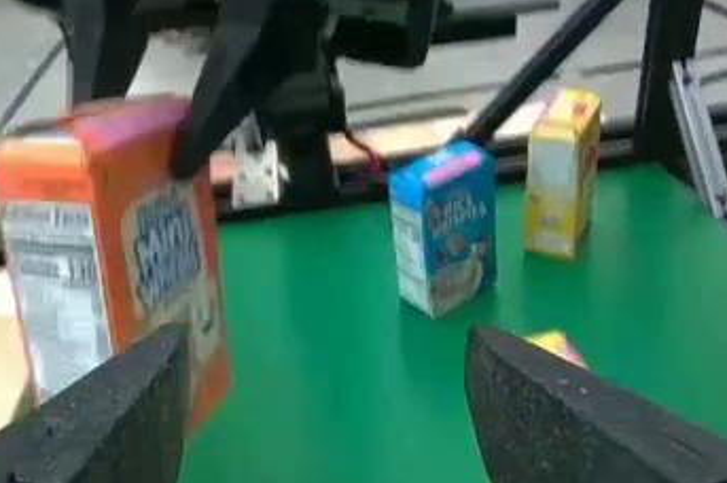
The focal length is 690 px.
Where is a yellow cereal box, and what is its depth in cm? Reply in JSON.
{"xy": [564, 138], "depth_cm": 53.6}
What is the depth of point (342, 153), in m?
0.77
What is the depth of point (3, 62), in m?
4.17
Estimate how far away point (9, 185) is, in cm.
21.2
